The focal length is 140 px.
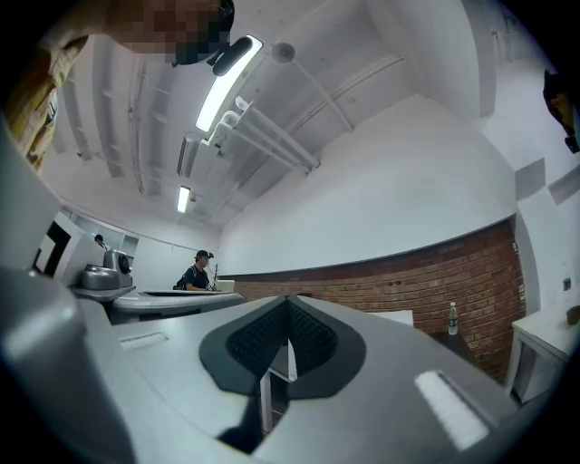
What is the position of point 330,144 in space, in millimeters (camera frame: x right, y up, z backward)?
(592, 1259, -1792)

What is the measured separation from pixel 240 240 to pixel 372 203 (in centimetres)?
284.5

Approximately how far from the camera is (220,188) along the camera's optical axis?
2.897 metres

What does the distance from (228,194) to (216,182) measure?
3.291ft

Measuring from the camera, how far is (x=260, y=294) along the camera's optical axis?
2231mm

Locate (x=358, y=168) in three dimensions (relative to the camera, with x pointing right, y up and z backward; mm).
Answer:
(755, 683, -1352)

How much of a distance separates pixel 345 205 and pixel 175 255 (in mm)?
4613

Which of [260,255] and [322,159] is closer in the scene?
[322,159]

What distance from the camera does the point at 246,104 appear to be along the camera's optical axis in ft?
3.517

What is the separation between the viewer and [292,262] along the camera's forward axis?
1.726m

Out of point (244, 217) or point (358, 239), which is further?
point (244, 217)

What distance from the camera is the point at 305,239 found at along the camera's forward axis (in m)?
1.657

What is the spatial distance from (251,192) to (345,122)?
7.359 feet

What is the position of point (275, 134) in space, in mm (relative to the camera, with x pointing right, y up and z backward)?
(-219, 1379, -1746)

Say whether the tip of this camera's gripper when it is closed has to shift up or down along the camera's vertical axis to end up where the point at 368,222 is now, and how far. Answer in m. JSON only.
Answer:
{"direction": "up", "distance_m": 0.119}

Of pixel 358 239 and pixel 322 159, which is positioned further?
pixel 322 159

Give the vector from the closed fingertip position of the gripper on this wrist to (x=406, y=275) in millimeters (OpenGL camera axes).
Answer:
(959, -319, -787)

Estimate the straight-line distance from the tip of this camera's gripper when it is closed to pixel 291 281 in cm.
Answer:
181.8

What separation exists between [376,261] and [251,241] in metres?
2.257

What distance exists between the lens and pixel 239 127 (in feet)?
4.251

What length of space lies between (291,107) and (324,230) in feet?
5.550

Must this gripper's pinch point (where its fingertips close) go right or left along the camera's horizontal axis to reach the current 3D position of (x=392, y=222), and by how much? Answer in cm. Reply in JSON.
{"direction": "right", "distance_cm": 86.0}

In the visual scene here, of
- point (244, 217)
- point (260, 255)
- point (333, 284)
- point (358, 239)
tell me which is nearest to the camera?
point (358, 239)

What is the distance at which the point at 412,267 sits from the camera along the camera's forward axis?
34.32 inches

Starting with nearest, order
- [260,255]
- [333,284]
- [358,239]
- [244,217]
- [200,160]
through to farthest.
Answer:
[358,239] < [333,284] < [200,160] < [260,255] < [244,217]

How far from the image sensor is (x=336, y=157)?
1632 millimetres

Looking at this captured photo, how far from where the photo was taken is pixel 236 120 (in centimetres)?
122.0
